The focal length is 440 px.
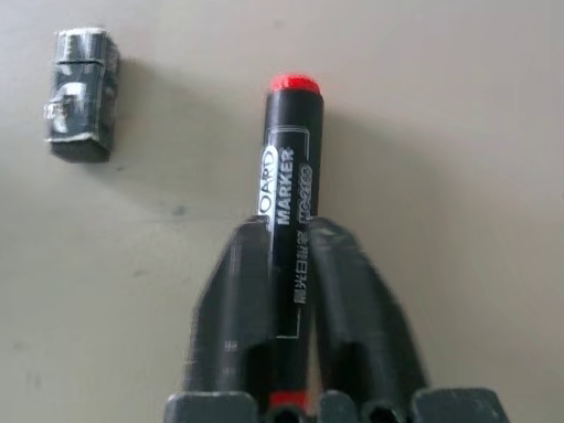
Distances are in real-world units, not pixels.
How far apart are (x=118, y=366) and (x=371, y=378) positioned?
77mm

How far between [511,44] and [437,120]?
3.4 centimetres

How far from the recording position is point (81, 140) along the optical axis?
121mm

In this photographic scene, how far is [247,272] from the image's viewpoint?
8.9cm

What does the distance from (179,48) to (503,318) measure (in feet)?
0.412

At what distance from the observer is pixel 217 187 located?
0.128 m

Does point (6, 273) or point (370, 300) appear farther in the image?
point (6, 273)

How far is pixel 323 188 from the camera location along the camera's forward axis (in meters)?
0.130

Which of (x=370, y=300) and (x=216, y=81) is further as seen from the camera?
(x=216, y=81)

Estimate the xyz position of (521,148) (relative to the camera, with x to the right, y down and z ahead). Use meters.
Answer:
(0.069, -0.018, 0.128)

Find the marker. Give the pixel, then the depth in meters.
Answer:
(290, 175), 0.115 meters

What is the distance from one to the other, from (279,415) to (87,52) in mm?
117

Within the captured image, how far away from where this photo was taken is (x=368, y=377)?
0.073 metres

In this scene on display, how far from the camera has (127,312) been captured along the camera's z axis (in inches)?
4.77

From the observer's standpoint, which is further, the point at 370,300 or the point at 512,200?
the point at 512,200

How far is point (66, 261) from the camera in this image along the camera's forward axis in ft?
0.410

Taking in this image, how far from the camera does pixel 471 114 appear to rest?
13.0 cm

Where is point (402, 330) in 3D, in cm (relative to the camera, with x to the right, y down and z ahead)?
(2.2, 2.2, 8.1)
